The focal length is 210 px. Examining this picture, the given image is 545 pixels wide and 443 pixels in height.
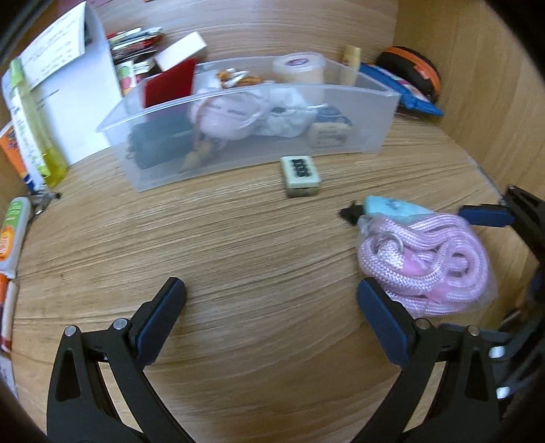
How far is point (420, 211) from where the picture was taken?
139 millimetres

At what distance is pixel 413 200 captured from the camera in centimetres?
16.6

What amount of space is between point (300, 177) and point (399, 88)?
29.4 cm

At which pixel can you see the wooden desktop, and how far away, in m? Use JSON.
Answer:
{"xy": [238, 258], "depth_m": 0.128}

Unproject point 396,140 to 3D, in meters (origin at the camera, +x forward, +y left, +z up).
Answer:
(0.236, -0.169, 0.109)

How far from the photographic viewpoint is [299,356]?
93mm

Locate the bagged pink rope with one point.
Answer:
(425, 262)

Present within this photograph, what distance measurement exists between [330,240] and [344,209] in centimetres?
3.1

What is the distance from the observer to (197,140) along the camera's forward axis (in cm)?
14.3

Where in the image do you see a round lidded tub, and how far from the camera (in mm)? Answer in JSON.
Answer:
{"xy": [300, 68], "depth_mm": 192}

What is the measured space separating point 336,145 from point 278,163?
60 millimetres

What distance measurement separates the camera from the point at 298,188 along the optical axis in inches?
6.04

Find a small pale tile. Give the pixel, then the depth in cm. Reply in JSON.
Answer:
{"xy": [300, 173], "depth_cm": 15.5}

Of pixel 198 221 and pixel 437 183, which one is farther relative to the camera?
pixel 437 183

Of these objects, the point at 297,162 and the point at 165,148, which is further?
the point at 297,162

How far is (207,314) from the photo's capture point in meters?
0.11

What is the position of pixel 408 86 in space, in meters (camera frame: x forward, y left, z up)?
(0.255, -0.239, 0.238)

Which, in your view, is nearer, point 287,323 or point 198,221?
point 287,323

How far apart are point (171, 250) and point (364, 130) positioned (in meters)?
0.20

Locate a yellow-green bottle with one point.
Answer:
(37, 129)

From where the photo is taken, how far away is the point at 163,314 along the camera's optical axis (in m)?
0.08

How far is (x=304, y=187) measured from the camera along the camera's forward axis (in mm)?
153

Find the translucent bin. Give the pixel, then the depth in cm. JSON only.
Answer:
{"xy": [238, 163], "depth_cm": 17.5}
